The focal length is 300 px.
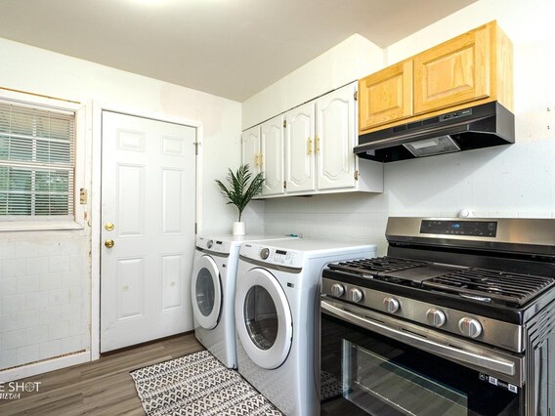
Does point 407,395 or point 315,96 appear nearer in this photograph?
point 407,395

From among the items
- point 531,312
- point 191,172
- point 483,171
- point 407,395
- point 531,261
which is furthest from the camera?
point 191,172

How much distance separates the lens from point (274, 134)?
2.75 meters

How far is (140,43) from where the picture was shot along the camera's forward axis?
2.16 metres

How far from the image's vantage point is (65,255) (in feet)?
7.54

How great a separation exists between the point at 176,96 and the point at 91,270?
5.73 ft

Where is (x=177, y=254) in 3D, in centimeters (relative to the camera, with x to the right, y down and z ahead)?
(-97, 45, 283)

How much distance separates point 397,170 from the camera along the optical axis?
2102 millimetres

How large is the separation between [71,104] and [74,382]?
2.09 meters

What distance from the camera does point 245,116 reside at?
323 centimetres

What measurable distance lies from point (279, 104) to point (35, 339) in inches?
107

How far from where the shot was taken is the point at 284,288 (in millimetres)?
1672

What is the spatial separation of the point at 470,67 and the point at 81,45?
8.41 ft

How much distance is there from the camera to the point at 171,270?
2.80 m

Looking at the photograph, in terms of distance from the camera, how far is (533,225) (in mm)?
1397

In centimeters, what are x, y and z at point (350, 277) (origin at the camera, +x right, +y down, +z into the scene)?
(34, 33, 139)

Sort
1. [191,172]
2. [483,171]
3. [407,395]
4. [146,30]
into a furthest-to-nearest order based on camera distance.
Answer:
[191,172] > [146,30] > [483,171] > [407,395]

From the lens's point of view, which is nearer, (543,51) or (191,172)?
(543,51)

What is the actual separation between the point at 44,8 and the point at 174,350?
2.63 metres

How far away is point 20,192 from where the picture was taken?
7.09 feet

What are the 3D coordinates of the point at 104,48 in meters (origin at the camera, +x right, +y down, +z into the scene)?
(-1.32, -1.21, 2.22)

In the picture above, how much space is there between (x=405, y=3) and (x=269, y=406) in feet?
8.36

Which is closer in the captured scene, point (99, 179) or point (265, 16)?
point (265, 16)
